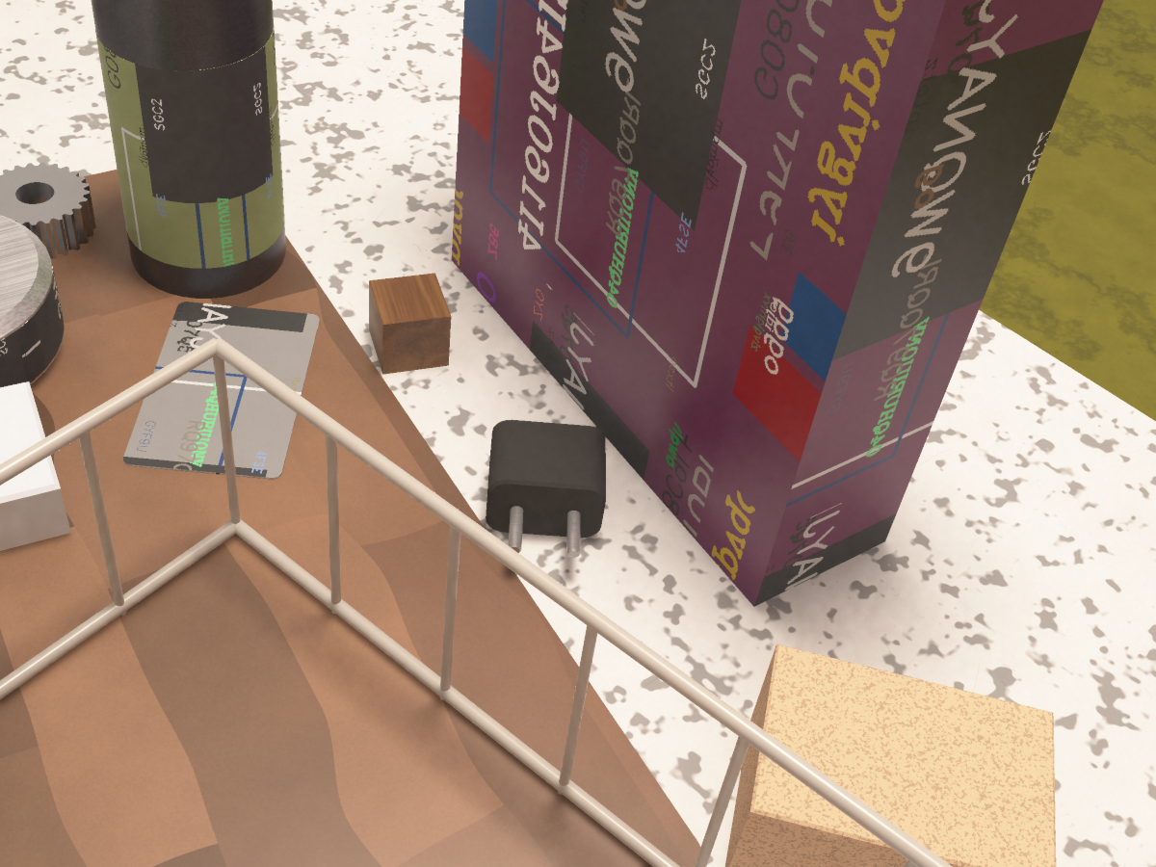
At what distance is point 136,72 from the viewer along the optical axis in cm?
47.4

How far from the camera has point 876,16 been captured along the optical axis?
12.92 inches

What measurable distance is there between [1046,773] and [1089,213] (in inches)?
65.18

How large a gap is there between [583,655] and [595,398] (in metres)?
0.163

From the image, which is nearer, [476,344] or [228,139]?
[228,139]

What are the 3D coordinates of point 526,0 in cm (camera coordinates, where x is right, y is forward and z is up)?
(-1.7, 45.7, 14.1)

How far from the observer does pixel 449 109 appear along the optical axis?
652mm

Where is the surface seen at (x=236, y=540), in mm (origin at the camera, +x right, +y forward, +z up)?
(-112, 462, -35)

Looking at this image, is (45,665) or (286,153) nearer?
(45,665)

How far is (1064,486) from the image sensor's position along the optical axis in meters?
0.520

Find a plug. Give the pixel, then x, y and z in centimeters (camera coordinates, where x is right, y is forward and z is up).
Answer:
(546, 481), at (-1.0, 45.9, -1.6)

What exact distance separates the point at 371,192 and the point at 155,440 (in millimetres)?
166

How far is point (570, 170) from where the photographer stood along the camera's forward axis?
1.540 feet

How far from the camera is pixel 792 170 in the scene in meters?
0.373

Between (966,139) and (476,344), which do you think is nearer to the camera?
(966,139)

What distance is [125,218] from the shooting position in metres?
0.536

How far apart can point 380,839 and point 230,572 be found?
107 millimetres

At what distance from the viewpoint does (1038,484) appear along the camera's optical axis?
0.520m

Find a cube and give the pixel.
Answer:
[409, 323]
